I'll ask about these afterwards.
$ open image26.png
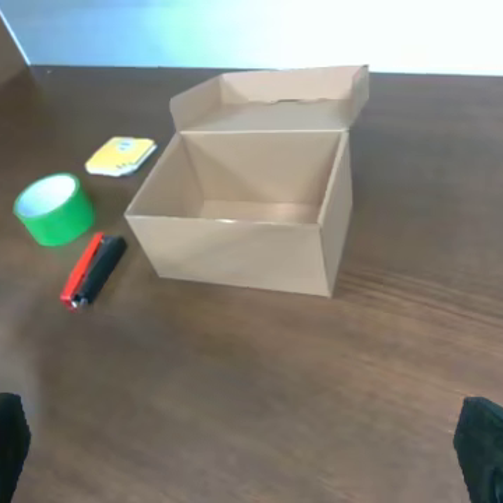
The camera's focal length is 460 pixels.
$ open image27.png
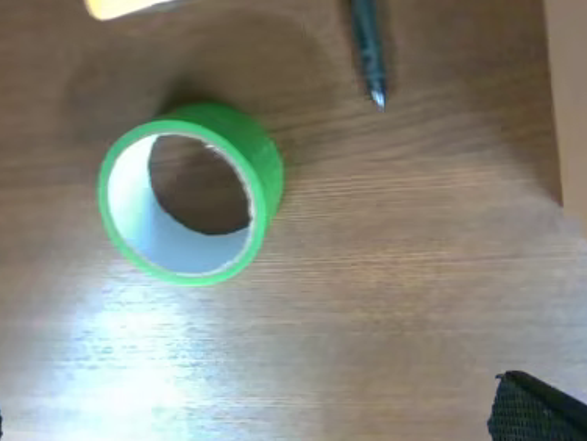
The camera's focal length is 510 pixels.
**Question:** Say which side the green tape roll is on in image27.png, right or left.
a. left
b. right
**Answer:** a.

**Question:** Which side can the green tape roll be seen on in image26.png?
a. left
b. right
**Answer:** a.

